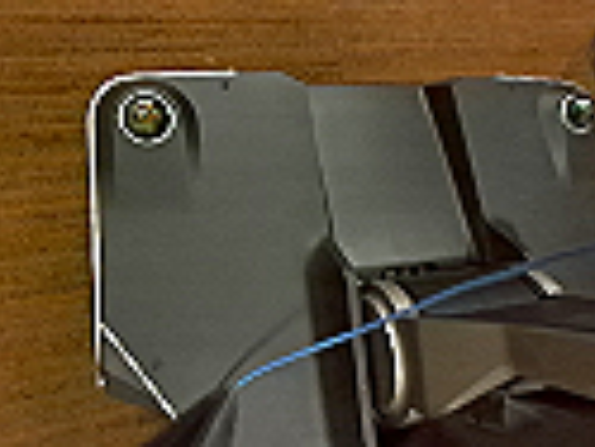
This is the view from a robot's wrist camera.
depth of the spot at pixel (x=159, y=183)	0.411 meters
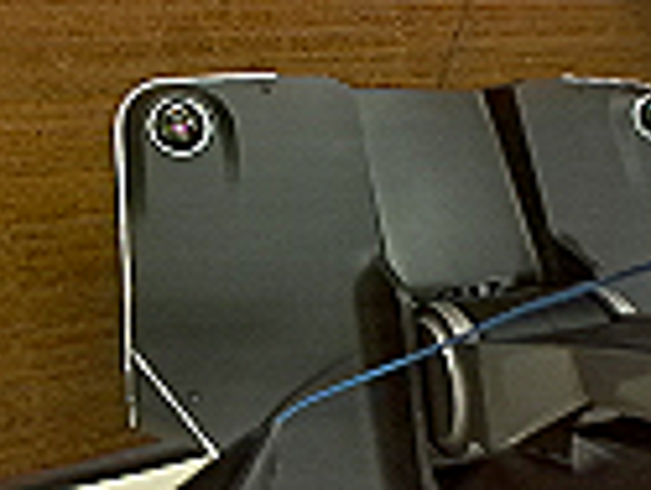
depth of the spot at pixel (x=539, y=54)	0.834 meters
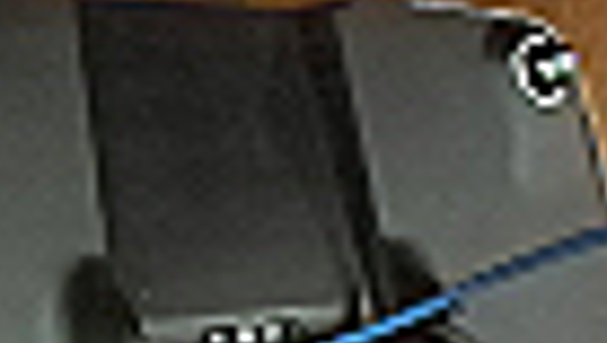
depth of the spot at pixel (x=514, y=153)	0.624 meters
